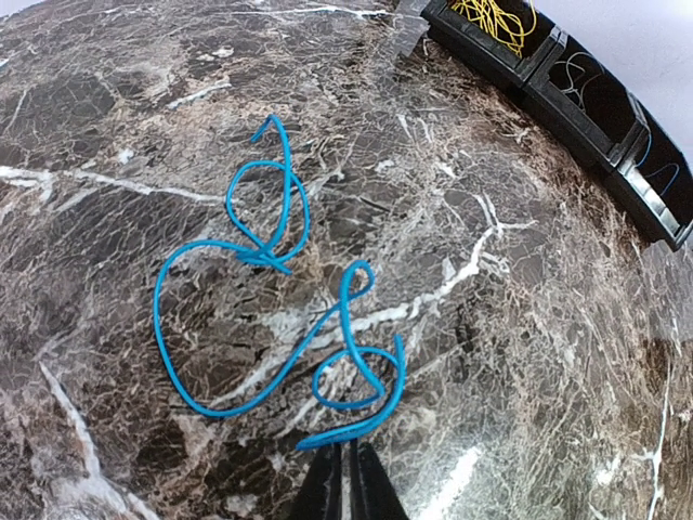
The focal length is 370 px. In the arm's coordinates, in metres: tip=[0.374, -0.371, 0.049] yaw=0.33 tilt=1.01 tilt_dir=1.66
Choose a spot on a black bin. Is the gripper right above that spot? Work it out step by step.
Black bin: pixel (576, 98)
Spot straight below the gripper: (313, 460)
Error right in the picture ≈ 0.262 m
Error up in the picture ≈ 0.307 m
Picture right, in the arm's axes = (cos(yaw), sin(yaw)) = (cos(0.33), sin(0.33)) = (0.946, 0.324)
Picture up, in the arm's axes = (-sin(yaw), cos(yaw)) = (-0.324, 0.946)
Move = error right · picture right + error up · picture up = 0.262 · (0.946, 0.324) + 0.307 · (-0.324, 0.946) = (0.148, 0.375) m
Target = tip + move = (0.374, -0.371) + (0.148, 0.375) = (0.522, 0.004) m
Distance to move = √(0.148² + 0.375²) = 0.403 m
Lined up (within 0.02 m)? 0.403 ≥ 0.02, so no
